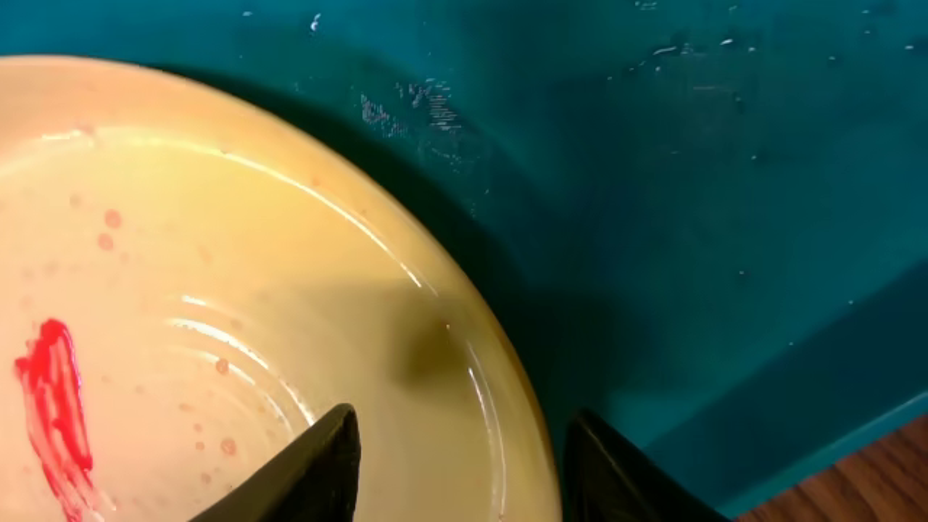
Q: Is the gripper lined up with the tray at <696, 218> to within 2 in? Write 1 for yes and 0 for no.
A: 0
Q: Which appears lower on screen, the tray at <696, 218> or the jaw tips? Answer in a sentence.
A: The jaw tips are lower in the shot.
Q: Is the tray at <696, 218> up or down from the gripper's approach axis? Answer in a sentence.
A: In gripper coordinates, the vertical direction toward the tray at <696, 218> is up.
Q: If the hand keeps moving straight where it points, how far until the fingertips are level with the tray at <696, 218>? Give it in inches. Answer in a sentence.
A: Only counting the approach direction, the tray at <696, 218> is forward of the fingertip plane by 0.7 in.
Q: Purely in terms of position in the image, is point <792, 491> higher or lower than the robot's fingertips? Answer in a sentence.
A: Point <792, 491> is lower in the image.
